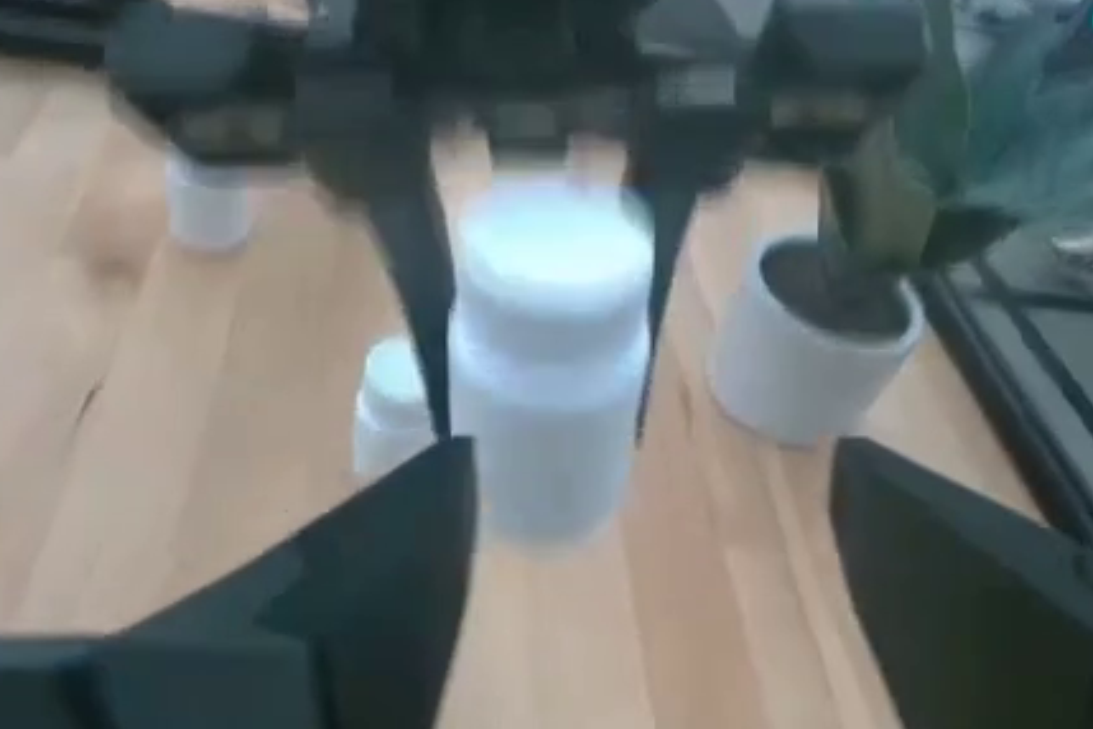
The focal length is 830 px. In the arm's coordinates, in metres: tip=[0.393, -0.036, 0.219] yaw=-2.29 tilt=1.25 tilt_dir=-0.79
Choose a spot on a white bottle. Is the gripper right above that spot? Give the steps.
White bottle: at (554, 266)
Going straight down, the gripper lands: below the image
Offset right in the image ≈ -0.015 m
Offset up in the image ≈ 0.044 m
Image right, in the arm's axes = (cos(yaw), sin(yaw)) = (cos(-2.29), sin(-2.29)) = (-0.659, -0.752)
Image up, in the arm's axes = (-sin(yaw), cos(yaw)) = (0.752, -0.659)
Move = offset right * image right + offset up * image up = -0.015 * (-0.659, -0.752) + 0.044 * (0.752, -0.659) = (0.043, -0.018) m
New position = tip + move = (0.393, -0.036) + (0.043, -0.018) = (0.436, -0.054) m
Length of the move = sqrt(0.043^2 + (-0.018)^2) = 0.047 m
Lined up (within 0.02 m)? 0.047 >= 0.02, so no
